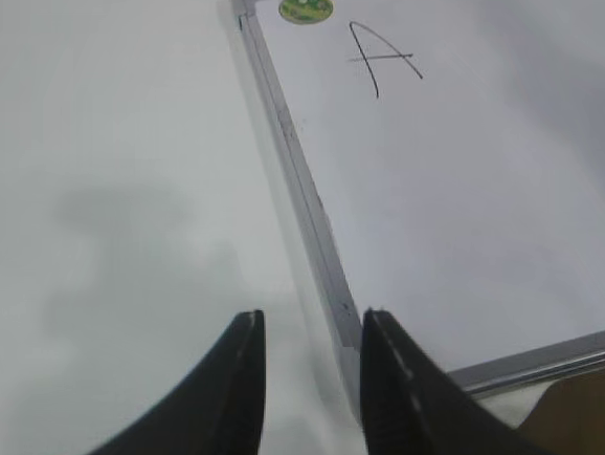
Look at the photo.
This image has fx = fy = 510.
- Does the spot at (466, 122) appear closer to the camera than the spot at (556, 0) in this picture? (Y/N)
- Y
- Does the spot at (274, 405) appear closer to the camera than the spot at (237, 19) in this picture? (Y/N)
- Y
- Does the spot at (234, 297) appear closer to the camera than the spot at (380, 157) in this picture? (Y/N)
- Y
- I want to know how far the spot at (380, 157) is from the spot at (274, 405). (in mm) Answer in a sentence.
- The vector from the spot at (380, 157) to the spot at (274, 405) has a length of 216 mm.
- Where along the depth axis is the spot at (465, 238), counting from the camera (mm)? Answer in a sentence.
- The estimated depth of the spot at (465, 238) from the camera is 391 mm.
- Not the pixel distance, the real one: how far is the spot at (234, 297) from the spot at (556, 0) (mm)? Answer in a sentence.
- The distance from the spot at (234, 297) to the spot at (556, 0) is 463 mm.
- For the log: distance between the spot at (465, 238) and the spot at (237, 19) (mm)? Answer in a sentence.
- The distance separating the spot at (465, 238) and the spot at (237, 19) is roughly 330 mm.
